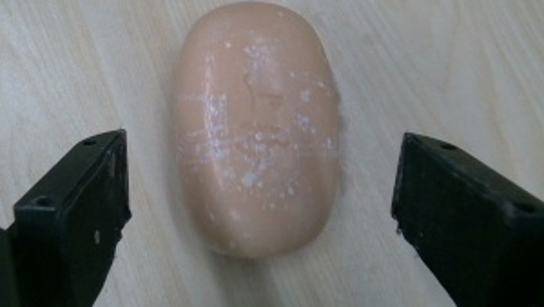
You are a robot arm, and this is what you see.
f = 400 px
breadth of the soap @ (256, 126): 5.7 centimetres
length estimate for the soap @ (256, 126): 8.9 centimetres
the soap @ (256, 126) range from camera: 13.1 centimetres
